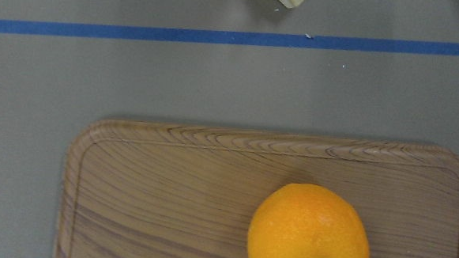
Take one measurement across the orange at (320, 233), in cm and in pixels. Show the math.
Physical span ≈ 7.2 cm
Edges: (247, 233), (366, 233)
Apparent span = 366 − 247 = 119 px
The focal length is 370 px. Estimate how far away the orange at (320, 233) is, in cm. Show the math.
Depth = focal length × physical span ÷ apparent span = 370 × 7.2 ÷ 119 = 22.4 cm
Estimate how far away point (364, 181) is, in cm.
26.8
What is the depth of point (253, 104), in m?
0.282
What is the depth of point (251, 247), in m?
0.227
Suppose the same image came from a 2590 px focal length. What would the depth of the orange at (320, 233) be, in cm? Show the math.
Depth = focal length × physical span ÷ apparent span = 2590 × 7.2 ÷ 119 = 156.7 cm
